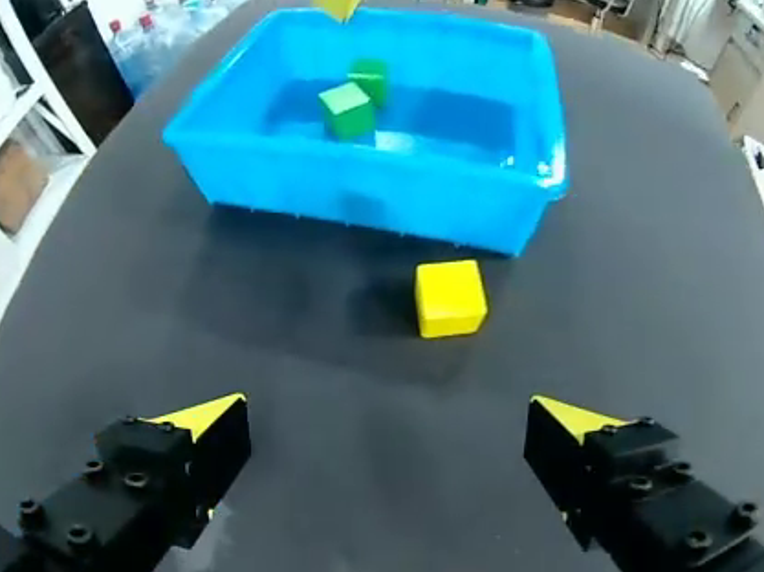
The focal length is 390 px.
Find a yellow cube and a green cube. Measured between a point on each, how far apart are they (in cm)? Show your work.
Yellow cube: at (451, 297), depth ~ 18.6 cm
Green cube: at (350, 114), depth ~ 26.1 cm
Offset in the image plane ~ 13.5 cm
Depth offset = 26.1 - 18.6 = 7.5 cm
Straight-line distance = sqrt(offset in the image plane**2 + depth offset**2) = sqrt(13.5**2 + 7.5**2) = 15.4 cm
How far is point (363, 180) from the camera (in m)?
0.200
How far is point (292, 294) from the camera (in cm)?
22.4
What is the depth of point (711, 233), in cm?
23.9
